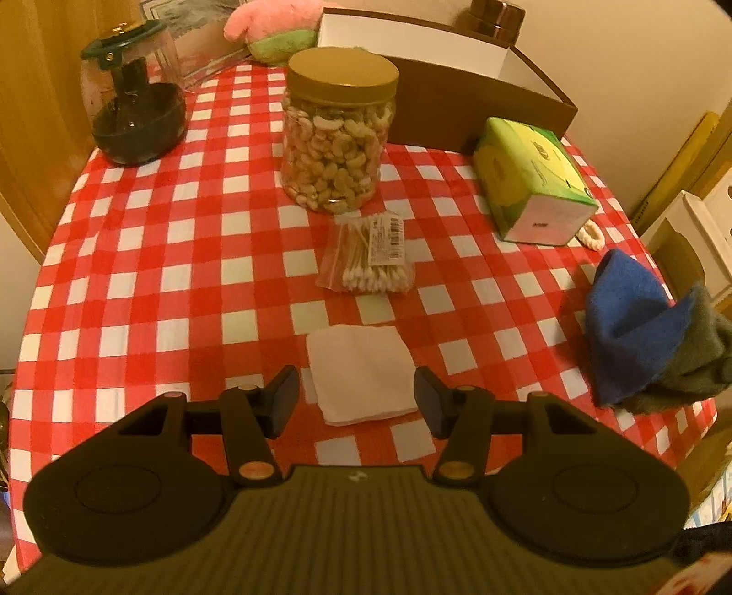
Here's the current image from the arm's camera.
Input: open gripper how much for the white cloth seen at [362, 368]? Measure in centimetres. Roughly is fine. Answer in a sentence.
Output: The breadth of the white cloth seen at [362, 368] is about 8 cm.
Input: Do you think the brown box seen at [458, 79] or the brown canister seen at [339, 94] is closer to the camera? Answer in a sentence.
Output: Of the brown box seen at [458, 79] and the brown canister seen at [339, 94], the camera is closer to the brown canister.
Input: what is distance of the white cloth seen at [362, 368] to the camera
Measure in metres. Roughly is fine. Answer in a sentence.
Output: The estimated depth of the white cloth seen at [362, 368] from the camera is 0.25 m.
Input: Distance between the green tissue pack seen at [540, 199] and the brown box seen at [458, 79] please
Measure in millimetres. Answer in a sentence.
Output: Measured in 3D, the distance from the green tissue pack seen at [540, 199] to the brown box seen at [458, 79] is 165 mm.
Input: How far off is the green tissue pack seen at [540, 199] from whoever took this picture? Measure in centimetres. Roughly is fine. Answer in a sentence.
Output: From the viewpoint of this photo, the green tissue pack seen at [540, 199] is 28 cm away.
